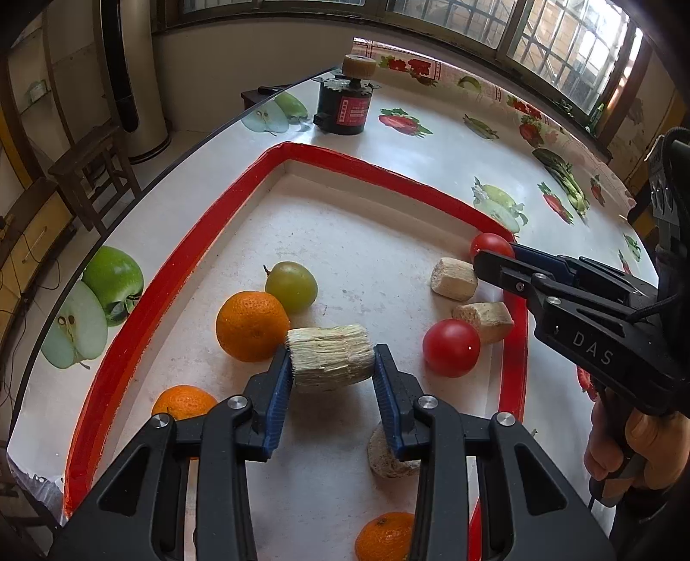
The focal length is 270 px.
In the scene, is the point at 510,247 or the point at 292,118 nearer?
the point at 510,247

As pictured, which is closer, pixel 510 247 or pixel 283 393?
pixel 283 393

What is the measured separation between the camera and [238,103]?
50.97 inches

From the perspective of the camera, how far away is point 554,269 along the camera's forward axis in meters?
0.13

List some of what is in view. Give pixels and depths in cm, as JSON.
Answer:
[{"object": "red tray", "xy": [142, 302], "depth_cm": 10.8}]

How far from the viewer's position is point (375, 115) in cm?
30.7

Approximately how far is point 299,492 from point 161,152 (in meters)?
2.01

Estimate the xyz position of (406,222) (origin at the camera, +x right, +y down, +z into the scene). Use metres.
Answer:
(0.058, -0.047, 0.198)

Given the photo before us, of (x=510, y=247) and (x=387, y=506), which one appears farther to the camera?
(x=510, y=247)

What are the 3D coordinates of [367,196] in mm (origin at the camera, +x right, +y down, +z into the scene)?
(28, -69, 204)

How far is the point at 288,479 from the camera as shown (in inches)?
4.03

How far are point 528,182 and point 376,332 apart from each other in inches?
14.01

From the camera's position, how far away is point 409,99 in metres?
0.37

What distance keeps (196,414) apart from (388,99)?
468 millimetres

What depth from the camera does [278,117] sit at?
0.24 meters

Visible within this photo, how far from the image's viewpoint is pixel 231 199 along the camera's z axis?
0.514ft

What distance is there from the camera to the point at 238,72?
3.629ft

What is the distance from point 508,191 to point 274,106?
297mm
